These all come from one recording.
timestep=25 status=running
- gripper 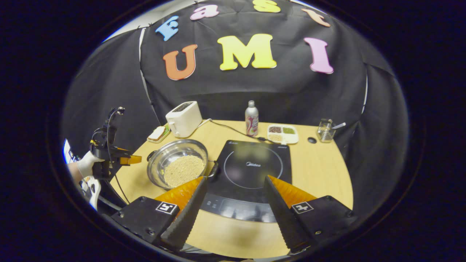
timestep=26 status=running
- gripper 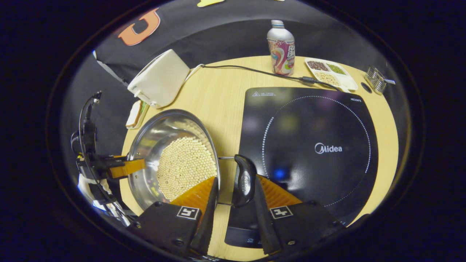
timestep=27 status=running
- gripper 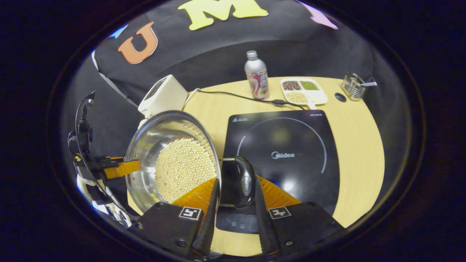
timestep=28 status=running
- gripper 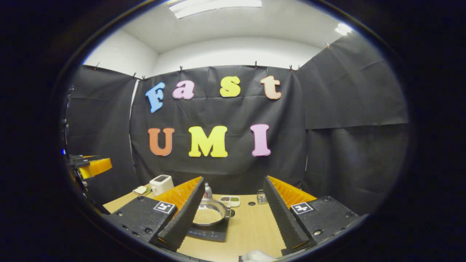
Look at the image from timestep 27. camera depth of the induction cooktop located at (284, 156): 22.8 cm
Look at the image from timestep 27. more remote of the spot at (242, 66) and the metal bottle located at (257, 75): The spot at (242, 66)
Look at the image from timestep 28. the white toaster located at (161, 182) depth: 69.1 cm
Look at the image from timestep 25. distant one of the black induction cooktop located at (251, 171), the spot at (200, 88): The spot at (200, 88)
